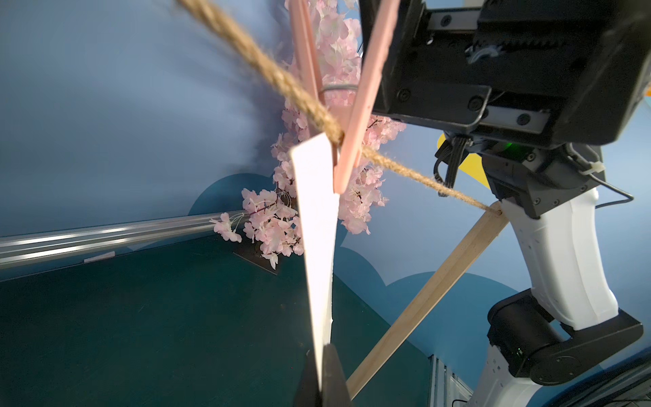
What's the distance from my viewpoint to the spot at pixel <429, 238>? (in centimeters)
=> 69.3 centimeters
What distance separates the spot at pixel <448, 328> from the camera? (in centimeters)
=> 71.3 centimeters
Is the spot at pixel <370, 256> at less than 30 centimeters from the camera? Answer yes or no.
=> no
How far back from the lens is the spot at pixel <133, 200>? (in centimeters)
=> 44.1 centimeters
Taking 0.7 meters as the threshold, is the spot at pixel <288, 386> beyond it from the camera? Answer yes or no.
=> no
